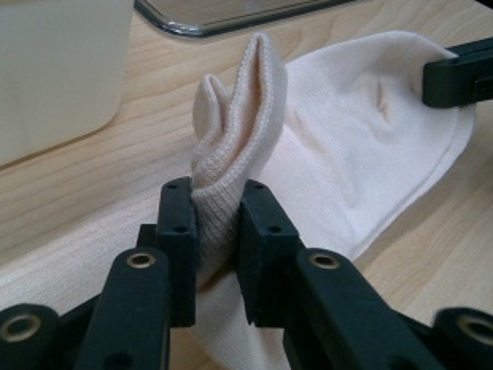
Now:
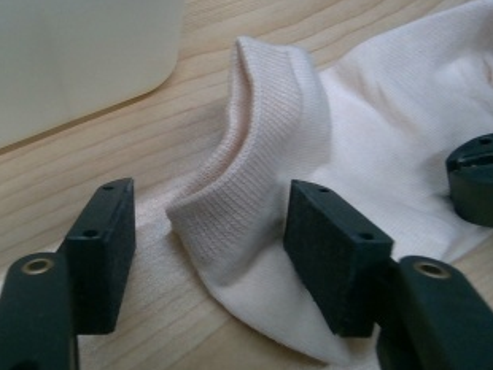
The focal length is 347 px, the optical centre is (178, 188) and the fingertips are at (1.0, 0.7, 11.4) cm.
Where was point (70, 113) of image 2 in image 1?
[29, 148]
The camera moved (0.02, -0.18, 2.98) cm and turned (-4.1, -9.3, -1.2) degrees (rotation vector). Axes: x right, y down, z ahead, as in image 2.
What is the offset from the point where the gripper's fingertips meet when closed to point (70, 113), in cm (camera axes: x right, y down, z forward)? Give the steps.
In image 1: (29, 148)
Lens distortion: small
Without the rotation = (29, 148) rotated by (4.1, 9.3, 1.2) degrees = (92, 123)
Shift in x = 92 − 70 = 22 px
Pixels from centre = 92 − 178 = -86 px
Depth = (focal length × move right − pixels from centre × move ahead) ÷ shift = (347 × 0.02 − (-86) × 2.98) ÷ 22 = (6.94 − (-256.28)) ÷ 22 = 263.22 ÷ 22 = 12.0 cm
Right of the camera = (x − centre x) × depth ÷ focal length = (70 − 178) × 12.0 ÷ 347 = -3.7 cm
Down from the camera = (y − centre y) × depth ÷ focal length = (113 − 188) × 12.0 ÷ 347 = -2.6 cm
Offset = (right, down, depth) − fingertips = (-3.7, -2.6, 12.0) − (1.0, 0.7, 11.4) = (-4.7, -3.3, 0.6) cm
Between the fingers? no
